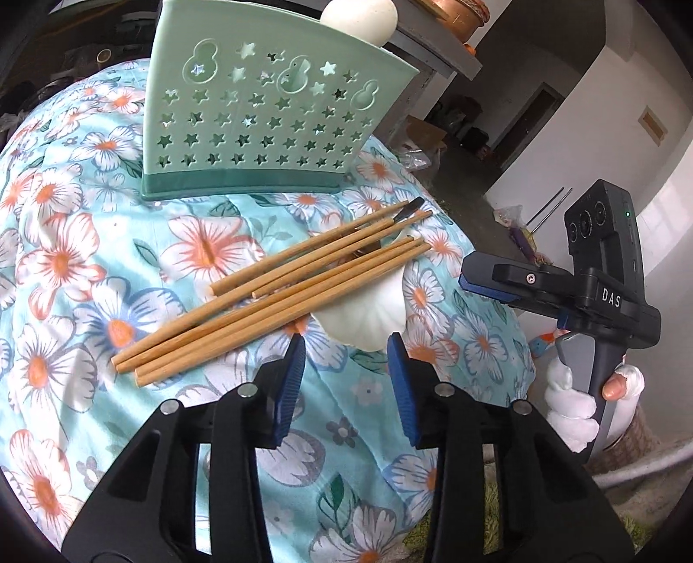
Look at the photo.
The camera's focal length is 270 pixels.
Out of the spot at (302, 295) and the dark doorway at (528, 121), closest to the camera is the spot at (302, 295).
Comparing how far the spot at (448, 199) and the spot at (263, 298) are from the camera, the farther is the spot at (448, 199).
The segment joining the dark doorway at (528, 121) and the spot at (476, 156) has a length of 1.32 meters.
